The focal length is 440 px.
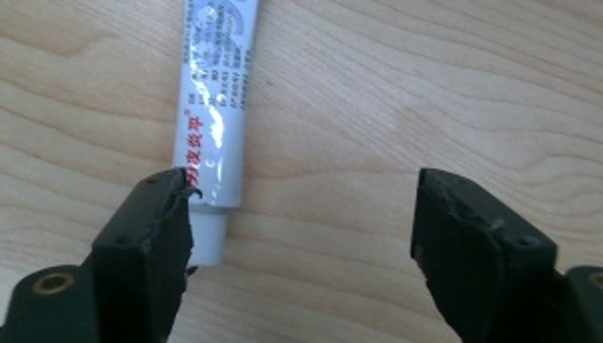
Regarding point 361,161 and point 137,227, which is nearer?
point 137,227

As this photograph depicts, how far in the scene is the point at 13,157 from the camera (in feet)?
0.446

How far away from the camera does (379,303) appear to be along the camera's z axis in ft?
0.494

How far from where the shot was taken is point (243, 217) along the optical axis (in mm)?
145

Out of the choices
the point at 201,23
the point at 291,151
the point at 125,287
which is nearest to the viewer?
the point at 125,287

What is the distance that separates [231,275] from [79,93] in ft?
0.257

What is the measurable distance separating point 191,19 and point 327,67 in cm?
4.6

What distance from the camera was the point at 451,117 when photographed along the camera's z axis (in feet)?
0.492

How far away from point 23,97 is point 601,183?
7.75 inches

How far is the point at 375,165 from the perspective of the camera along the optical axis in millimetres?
148

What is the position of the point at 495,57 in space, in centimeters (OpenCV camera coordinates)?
(6.4, -3.8, 15.1)

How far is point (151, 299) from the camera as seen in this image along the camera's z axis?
0.070 meters

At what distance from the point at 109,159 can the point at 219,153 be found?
0.042m

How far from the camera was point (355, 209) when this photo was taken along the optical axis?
148 mm

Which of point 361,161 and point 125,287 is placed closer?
point 125,287

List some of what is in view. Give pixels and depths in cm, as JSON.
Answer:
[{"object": "tube", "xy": [219, 65], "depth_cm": 12.5}]

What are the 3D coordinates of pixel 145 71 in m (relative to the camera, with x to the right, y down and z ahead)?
(-0.051, -0.033, 0.139)

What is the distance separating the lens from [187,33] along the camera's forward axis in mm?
125
